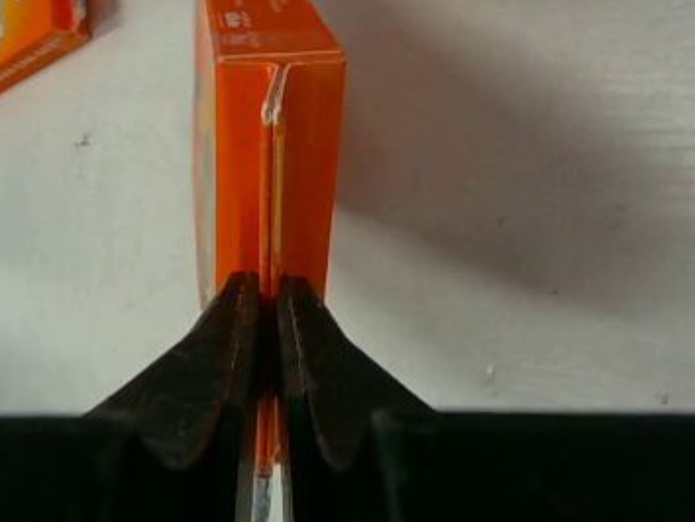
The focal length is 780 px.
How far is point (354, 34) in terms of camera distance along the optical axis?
11.69 inches

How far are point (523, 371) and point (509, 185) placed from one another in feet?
0.198

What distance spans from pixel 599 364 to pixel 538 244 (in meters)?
0.040

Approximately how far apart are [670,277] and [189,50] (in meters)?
0.230

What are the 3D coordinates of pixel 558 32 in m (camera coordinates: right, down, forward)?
(0.068, -0.074, 0.250)

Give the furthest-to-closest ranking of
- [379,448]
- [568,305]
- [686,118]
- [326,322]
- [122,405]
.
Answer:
1. [568,305]
2. [686,118]
3. [326,322]
4. [122,405]
5. [379,448]

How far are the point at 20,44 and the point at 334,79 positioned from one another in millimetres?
326

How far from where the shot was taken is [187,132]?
0.353m

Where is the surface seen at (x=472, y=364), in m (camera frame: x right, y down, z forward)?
(0.041, 0.034, 0.269)

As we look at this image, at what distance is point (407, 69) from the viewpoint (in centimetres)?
28.3

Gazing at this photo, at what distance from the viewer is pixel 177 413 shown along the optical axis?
80 mm

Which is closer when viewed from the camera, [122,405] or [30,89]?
[122,405]

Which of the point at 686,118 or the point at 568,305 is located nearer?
the point at 686,118

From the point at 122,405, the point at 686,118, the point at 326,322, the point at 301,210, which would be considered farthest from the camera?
the point at 686,118

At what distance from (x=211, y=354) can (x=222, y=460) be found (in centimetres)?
2.8

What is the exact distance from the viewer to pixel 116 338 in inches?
15.00

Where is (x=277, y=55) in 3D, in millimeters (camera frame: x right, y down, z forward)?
(-12, -37, 134)

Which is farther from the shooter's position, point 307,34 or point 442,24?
point 442,24

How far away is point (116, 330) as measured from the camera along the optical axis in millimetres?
381

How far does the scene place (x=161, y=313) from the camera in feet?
1.185

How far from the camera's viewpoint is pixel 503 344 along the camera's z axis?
26.2 cm

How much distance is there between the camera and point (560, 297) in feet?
0.824
